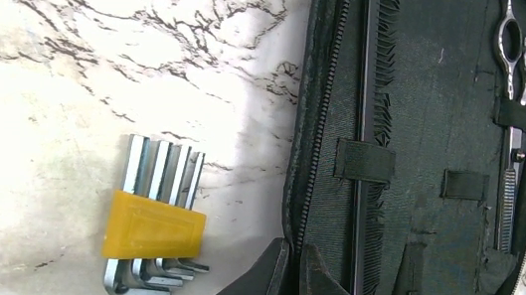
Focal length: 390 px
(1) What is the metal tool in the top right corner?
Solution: A pair of scissors.
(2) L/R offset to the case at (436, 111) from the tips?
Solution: Close to 72 millimetres to the right.
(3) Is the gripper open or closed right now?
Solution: It looks closed.
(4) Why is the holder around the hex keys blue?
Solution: It isn't blue; the holder is yellow.
